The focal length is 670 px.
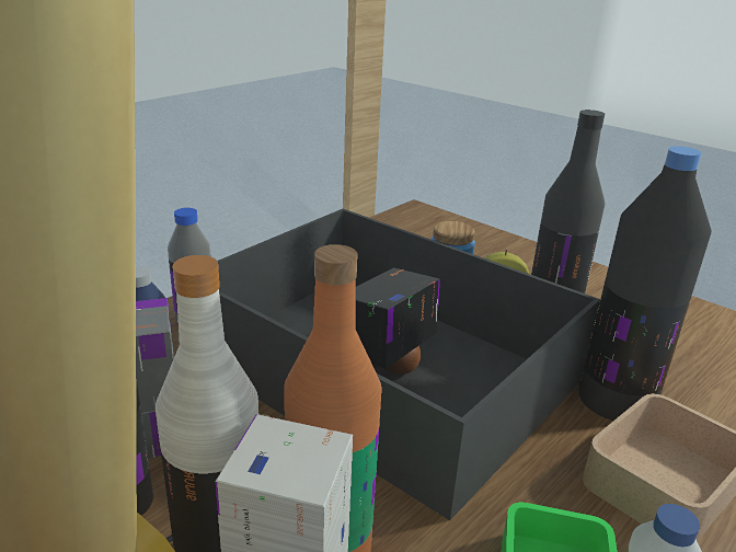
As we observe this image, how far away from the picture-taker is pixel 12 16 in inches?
7.84

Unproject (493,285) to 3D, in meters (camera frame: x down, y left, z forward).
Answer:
(0.012, -0.163, 0.885)

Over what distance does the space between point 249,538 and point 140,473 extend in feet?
0.732

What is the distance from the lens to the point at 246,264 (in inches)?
34.81

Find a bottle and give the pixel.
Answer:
(199, 407)

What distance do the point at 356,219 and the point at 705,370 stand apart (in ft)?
1.677

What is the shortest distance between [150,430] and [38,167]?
509 millimetres

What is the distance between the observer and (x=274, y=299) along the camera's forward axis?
3.125 feet

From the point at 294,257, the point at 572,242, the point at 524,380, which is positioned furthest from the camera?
the point at 294,257

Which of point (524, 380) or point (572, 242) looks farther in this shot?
point (572, 242)

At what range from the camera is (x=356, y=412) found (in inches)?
19.43

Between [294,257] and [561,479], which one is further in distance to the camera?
[294,257]

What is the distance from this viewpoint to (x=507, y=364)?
0.879 m

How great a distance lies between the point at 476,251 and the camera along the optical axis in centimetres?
118.3

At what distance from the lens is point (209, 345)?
0.459m

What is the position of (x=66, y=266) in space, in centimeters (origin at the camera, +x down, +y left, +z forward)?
(-0.4, 11.6, 25.2)

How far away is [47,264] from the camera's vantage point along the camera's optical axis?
0.247 meters

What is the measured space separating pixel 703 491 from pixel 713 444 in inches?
2.25

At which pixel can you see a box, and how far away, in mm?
(395,314), 743 mm
